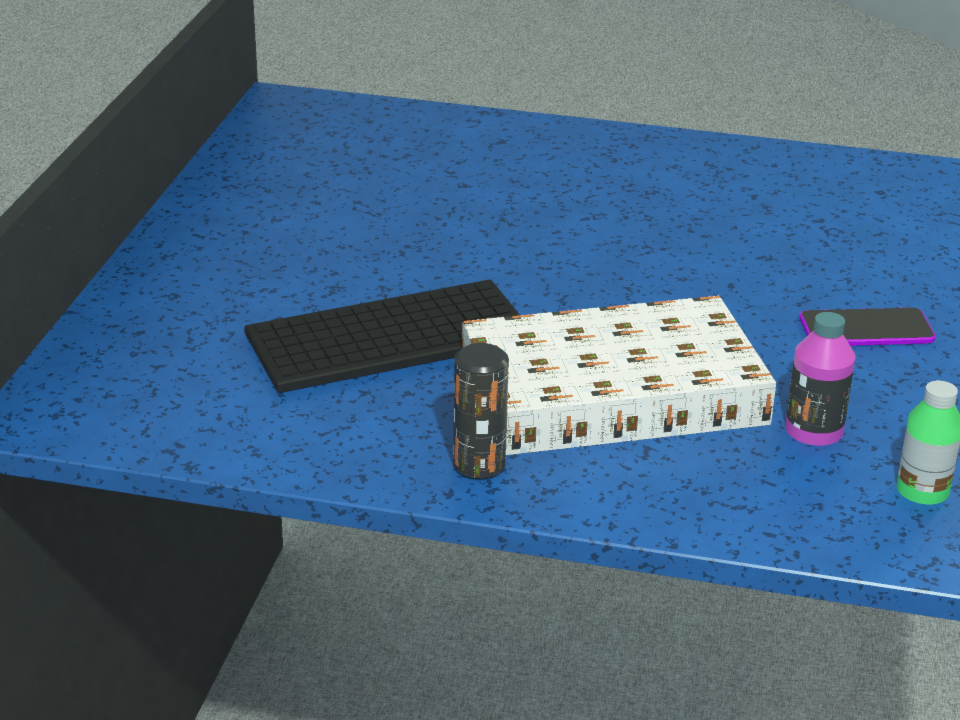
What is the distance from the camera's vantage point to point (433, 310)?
2016mm

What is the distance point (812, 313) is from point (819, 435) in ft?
0.838

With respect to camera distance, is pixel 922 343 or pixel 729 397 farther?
pixel 922 343

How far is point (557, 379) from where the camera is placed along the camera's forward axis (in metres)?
1.830

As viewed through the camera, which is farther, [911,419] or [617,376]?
[617,376]

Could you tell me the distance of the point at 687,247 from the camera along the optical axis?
7.177 feet

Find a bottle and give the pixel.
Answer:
(930, 446)

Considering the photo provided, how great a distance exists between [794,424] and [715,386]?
9.3cm

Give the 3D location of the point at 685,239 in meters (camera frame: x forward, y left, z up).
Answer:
(2.205, -0.257, 0.150)

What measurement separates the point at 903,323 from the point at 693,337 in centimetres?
28.4

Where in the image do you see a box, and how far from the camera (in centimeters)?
[626,373], 184.2 centimeters

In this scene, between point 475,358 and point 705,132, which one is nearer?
point 475,358

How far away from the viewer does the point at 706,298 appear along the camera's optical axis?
1.975m

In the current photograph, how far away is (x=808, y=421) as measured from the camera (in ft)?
5.973

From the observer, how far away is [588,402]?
1795 mm

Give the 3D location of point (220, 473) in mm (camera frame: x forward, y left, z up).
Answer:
(1774, 261, -114)

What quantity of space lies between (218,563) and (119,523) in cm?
45.0

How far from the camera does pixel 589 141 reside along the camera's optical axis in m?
2.439

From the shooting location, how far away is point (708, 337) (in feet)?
6.251
